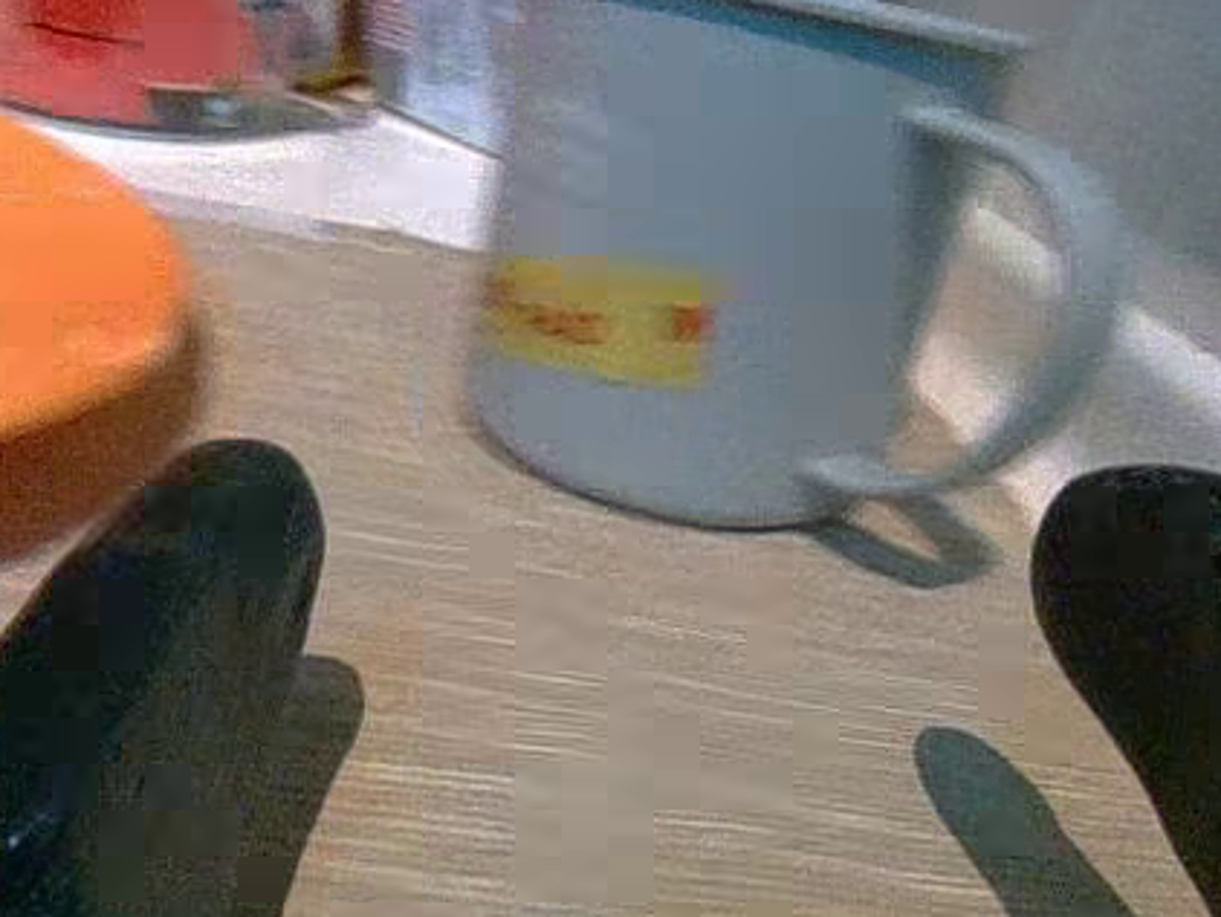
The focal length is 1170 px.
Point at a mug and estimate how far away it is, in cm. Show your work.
Position in the image: (724, 238)
Edges: (496, 202), (1111, 328)
Size in the image = sqrt((1111 - 496)^2 + (328 - 202)^2) = 628 px
True size ≈ 8.8 cm
Distance from the camera = focal length * true size / size in the image = 1170 * 8.8 / 628 = 16.4 cm
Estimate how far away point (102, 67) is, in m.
0.320
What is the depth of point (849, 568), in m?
0.167
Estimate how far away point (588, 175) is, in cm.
16.1
